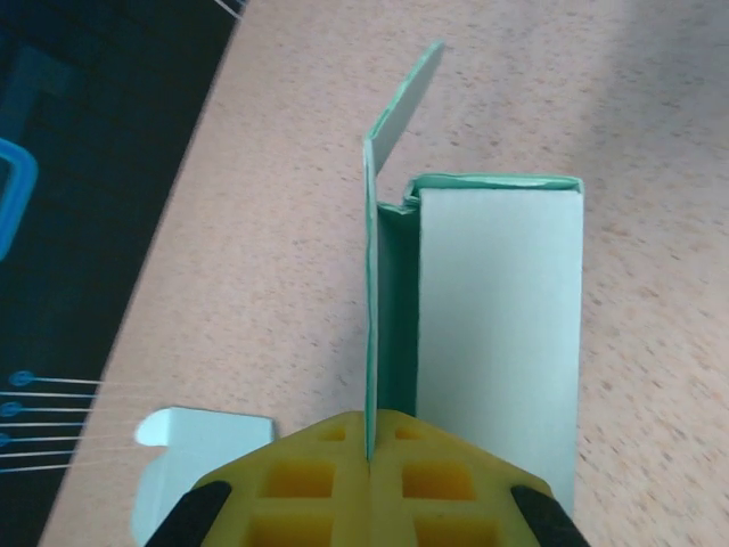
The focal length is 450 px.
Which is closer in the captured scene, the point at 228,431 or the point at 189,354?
the point at 228,431

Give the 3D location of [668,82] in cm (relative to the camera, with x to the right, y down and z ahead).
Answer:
(17.5, -10.9, 25.2)

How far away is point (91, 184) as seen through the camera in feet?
1.63

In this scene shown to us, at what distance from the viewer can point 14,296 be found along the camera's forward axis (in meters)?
0.47

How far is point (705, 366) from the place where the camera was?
0.21m

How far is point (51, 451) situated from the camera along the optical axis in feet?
1.75

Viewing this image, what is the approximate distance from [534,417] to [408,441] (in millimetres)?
41

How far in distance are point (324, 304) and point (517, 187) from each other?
0.904 ft

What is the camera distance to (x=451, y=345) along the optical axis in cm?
10.2

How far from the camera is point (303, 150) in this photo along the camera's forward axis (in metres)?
0.43

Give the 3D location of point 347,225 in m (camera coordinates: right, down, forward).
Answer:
(-0.014, -0.040, 0.373)

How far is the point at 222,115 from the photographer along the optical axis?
53.9 centimetres

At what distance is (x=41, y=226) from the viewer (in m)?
0.47

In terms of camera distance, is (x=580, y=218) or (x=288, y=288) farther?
(x=288, y=288)

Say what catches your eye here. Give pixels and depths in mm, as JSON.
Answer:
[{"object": "paper box", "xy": [501, 308], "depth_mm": 102}]

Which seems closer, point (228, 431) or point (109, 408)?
point (228, 431)

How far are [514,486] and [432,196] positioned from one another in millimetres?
63

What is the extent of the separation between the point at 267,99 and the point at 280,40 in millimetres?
76
